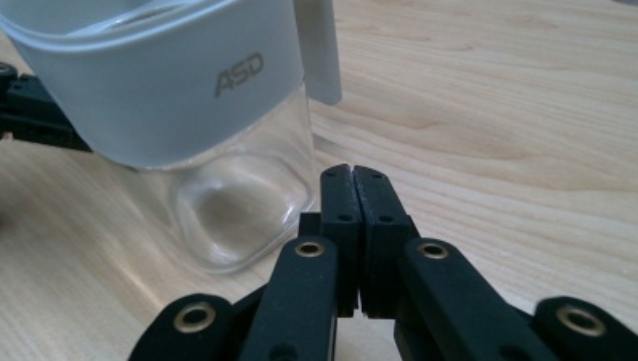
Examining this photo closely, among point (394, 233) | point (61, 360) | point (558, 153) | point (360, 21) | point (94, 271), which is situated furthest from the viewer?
point (360, 21)

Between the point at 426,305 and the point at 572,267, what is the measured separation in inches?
4.63

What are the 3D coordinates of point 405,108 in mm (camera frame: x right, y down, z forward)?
(54, -45, 219)

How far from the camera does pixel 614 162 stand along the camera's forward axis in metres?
0.175

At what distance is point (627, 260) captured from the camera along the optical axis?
0.140 m

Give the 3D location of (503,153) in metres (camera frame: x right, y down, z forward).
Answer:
(0.099, -0.015, 0.186)

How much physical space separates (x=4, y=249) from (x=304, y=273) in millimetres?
188

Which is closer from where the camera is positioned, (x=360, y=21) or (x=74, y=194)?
(x=74, y=194)

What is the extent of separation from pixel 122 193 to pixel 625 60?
33.3 centimetres

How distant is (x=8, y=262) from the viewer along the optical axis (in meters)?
0.168

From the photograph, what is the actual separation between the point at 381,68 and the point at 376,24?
7.3 centimetres

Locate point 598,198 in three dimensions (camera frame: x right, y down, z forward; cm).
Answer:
(13.2, 0.8, 16.2)

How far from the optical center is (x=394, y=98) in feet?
0.744

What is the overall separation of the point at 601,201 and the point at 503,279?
0.225 feet

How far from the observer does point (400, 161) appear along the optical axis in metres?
0.188

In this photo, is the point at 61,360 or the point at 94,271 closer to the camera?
the point at 61,360

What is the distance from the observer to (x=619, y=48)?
0.247 m

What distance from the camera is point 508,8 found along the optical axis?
0.998 feet

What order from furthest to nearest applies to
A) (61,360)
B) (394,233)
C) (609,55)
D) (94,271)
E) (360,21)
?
(360,21) → (609,55) → (94,271) → (61,360) → (394,233)

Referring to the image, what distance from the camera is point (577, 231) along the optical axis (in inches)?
5.93

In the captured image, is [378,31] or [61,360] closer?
[61,360]

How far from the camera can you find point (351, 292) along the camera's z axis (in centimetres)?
8.1

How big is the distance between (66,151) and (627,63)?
37.4cm
